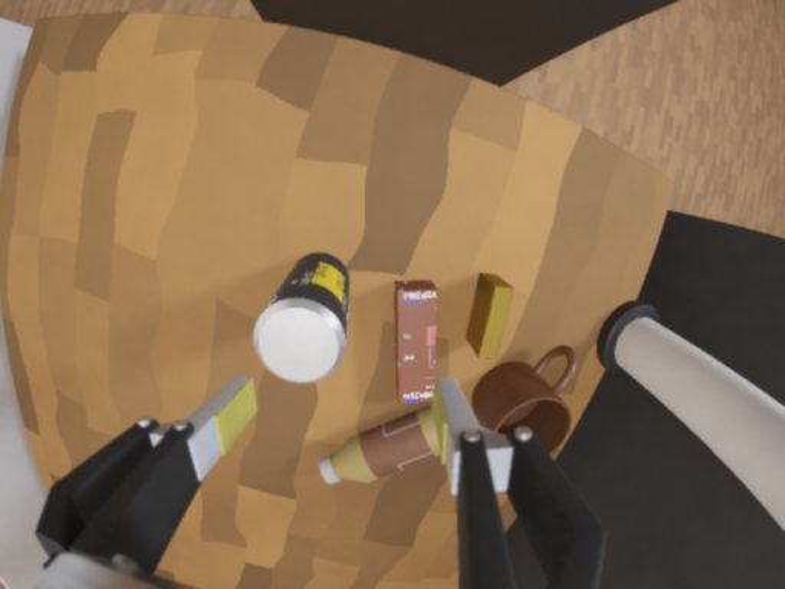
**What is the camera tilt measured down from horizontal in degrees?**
71

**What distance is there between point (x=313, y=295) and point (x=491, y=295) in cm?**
15.8

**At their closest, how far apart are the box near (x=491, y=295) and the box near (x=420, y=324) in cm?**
3.5

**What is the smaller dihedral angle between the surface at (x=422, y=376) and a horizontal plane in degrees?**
0

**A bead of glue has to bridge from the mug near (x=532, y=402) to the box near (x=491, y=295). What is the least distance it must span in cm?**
3.7

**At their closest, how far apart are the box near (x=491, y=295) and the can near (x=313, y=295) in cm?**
11.5

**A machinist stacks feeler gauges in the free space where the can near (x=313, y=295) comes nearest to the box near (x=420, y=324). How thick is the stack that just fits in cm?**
3.9

